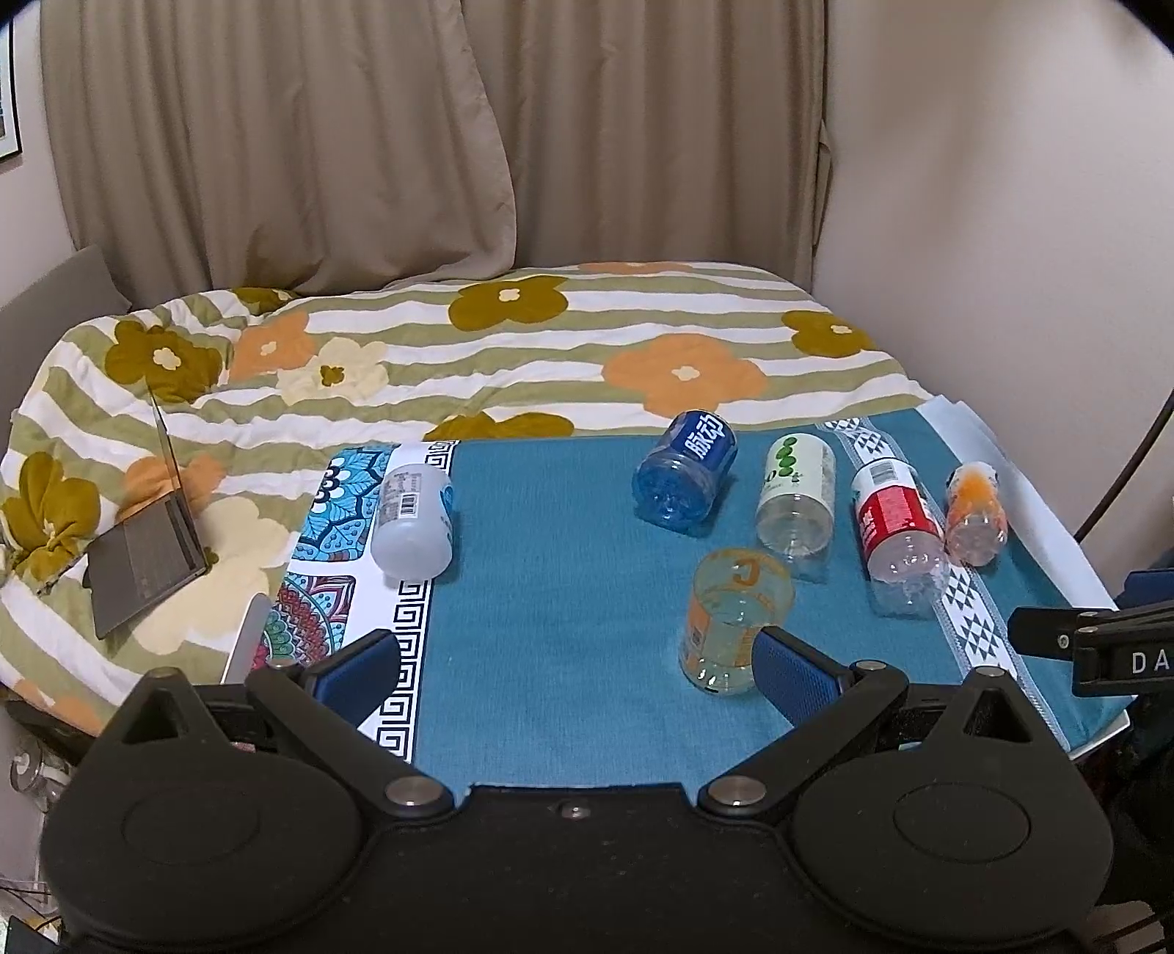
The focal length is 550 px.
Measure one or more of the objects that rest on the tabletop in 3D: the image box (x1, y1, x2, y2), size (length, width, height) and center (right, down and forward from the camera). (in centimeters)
- clear plastic bottle: [679, 548, 795, 694], [5.5, 5.4, 8.0], [8.5, 9.1, 31.0] cm
- white plastic bottle: [369, 464, 453, 581], [7.0, 5.5, 5.8], [-12.1, 3.8, 38.9] cm
- blue plastic bottle: [632, 410, 737, 533], [8.0, 6.0, 6.1], [7.9, -0.1, 42.8] cm

